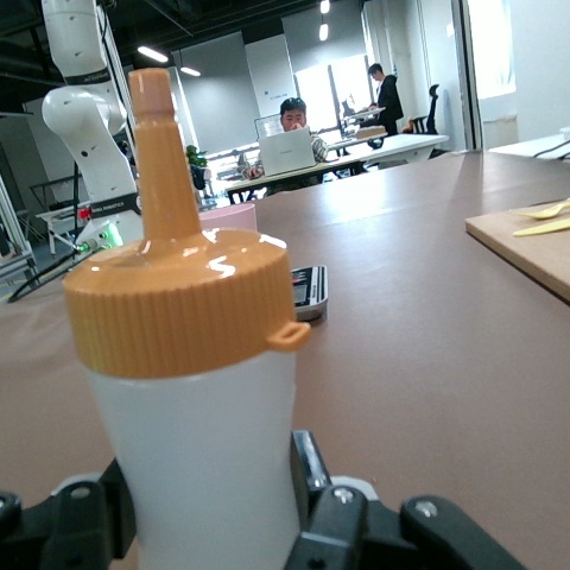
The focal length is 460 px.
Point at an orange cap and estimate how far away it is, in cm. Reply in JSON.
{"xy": [184, 302], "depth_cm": 9.9}
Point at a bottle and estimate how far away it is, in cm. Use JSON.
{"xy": [189, 335], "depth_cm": 10.0}
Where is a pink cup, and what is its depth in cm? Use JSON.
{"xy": [239, 216], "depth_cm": 49.5}
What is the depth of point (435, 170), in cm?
134.8
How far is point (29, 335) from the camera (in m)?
0.67
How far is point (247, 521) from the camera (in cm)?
12.0
